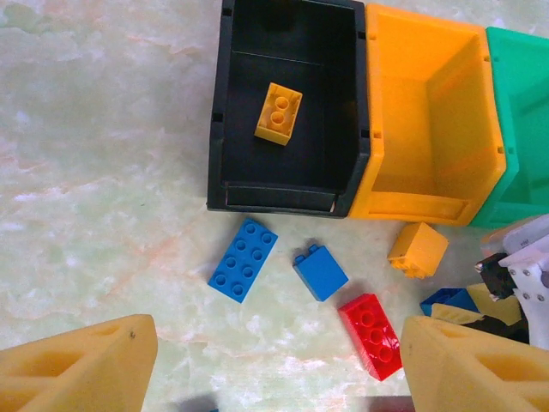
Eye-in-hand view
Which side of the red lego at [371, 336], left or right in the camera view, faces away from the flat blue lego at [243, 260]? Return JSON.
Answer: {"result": "right"}
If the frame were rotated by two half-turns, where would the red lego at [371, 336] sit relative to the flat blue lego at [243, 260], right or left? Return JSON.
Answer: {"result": "right"}
